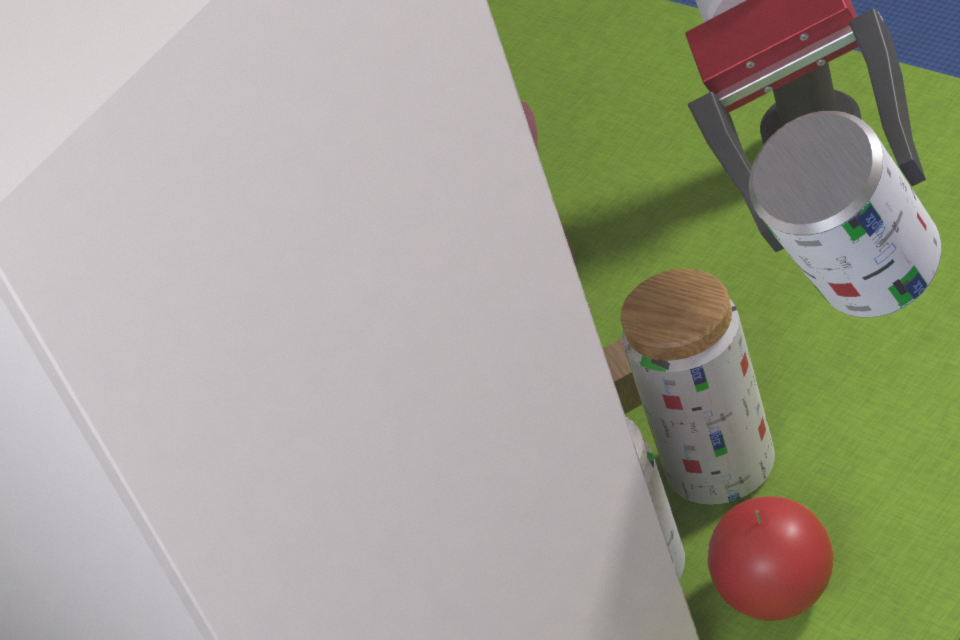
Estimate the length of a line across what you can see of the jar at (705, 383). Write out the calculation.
Physical span: about 7.2 cm
Edges: (642, 404), (752, 369)
Span in pixels = sqrt((752 - 642)^2 + (404 - 369)^2) = 115 px
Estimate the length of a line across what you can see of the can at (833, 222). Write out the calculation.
Physical span: about 7.2 cm
Edges: (789, 252), (903, 176)
Span in pixels = sqrt((903 - 789)^2 + (252 - 176)^2) = 137 px
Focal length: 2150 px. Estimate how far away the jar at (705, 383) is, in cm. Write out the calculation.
Distance from the camera = focal length * physical span / span in pixels = 2150 * 7.2 / 115 = 134.6 cm
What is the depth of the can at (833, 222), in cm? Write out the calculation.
Distance from the camera = focal length * physical span / span in pixels = 2150 * 7.2 / 137 = 113.0 cm
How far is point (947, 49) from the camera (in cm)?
285.1
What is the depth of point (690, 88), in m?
1.694
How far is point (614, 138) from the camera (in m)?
1.676
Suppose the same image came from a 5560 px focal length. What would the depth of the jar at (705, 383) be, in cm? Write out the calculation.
Distance from the camera = focal length * physical span / span in pixels = 5560 * 7.2 / 115 = 348.1 cm
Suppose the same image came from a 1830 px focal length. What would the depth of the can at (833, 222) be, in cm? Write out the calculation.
Distance from the camera = focal length * physical span / span in pixels = 1830 * 7.2 / 137 = 96.2 cm
